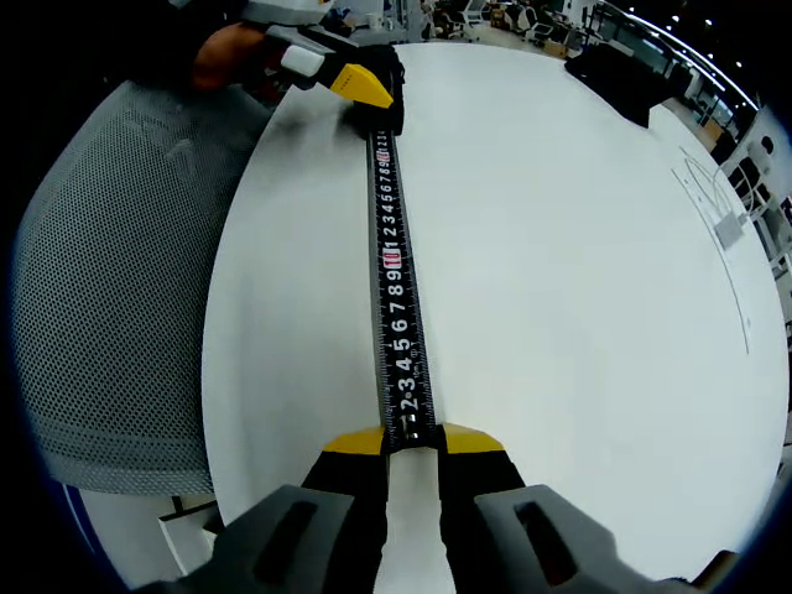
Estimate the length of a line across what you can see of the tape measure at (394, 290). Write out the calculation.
True size ≈ 2.3 cm
Edges: (373, 293), (416, 288)
Size in pixels = √((416 − 373)² + (293 − 288)²) = 43 px
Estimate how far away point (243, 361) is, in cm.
14.4
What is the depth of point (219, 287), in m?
0.164
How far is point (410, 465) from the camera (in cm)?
11.9
